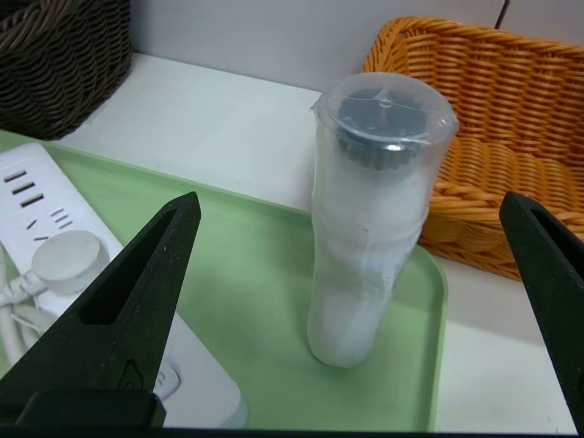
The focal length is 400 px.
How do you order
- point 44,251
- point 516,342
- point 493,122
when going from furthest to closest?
1. point 493,122
2. point 516,342
3. point 44,251

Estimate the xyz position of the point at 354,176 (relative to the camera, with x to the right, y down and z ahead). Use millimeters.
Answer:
(18, -12, 110)

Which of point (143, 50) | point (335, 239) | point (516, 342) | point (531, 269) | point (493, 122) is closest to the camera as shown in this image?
point (531, 269)

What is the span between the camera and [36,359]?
0.07m

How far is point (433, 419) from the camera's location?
0.19m

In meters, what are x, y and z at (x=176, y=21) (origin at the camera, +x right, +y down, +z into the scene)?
(-0.111, -0.191, 0.392)

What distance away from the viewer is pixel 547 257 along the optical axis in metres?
0.10

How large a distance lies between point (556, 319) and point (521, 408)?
0.15m

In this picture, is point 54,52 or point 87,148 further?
point 87,148

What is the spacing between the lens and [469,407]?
0.669 feet

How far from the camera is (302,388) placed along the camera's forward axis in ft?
0.68

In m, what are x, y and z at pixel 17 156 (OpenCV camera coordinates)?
(-0.184, -0.042, 0.277)

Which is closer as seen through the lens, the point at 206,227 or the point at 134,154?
the point at 206,227

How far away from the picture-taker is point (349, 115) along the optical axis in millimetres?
109

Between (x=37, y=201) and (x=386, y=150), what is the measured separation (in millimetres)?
234

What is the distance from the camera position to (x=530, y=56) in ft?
0.94

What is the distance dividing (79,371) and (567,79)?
13.94 inches

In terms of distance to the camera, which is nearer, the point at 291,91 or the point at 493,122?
the point at 493,122

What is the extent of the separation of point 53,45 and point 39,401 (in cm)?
29.6

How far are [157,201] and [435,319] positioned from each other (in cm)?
20.8

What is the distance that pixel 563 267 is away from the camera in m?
0.09

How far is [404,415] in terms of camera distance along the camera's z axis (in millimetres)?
199

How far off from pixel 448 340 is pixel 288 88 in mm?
286
